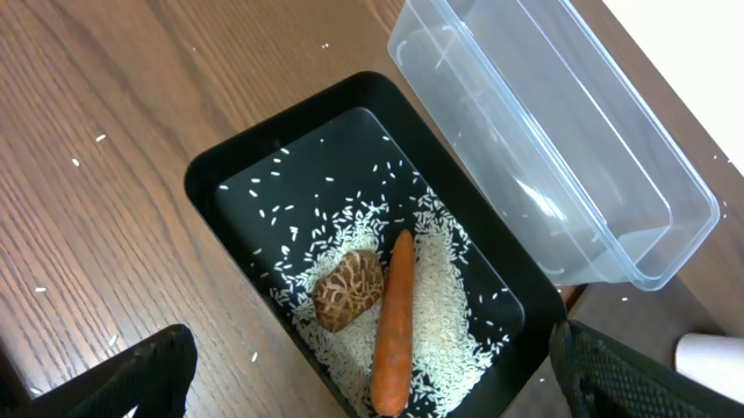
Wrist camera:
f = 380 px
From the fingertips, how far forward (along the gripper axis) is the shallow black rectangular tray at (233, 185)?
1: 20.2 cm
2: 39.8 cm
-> 1
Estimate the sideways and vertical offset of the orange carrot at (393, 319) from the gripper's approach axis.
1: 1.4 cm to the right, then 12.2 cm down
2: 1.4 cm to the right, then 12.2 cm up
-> 1
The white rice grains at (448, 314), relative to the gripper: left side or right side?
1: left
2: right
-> 2
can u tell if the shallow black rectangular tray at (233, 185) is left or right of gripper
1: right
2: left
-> 2
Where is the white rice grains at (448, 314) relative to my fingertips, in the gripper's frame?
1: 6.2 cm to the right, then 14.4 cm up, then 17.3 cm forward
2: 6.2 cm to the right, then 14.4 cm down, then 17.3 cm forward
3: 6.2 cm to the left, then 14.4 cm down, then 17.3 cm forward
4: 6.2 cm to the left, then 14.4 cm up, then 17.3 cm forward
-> 2
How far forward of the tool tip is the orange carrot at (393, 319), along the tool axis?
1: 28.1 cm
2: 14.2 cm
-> 2
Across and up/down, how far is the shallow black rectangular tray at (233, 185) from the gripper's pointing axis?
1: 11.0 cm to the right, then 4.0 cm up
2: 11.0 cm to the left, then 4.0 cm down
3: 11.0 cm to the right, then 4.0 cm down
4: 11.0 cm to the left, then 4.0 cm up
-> 2
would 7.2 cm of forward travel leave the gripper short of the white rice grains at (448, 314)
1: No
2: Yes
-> 2
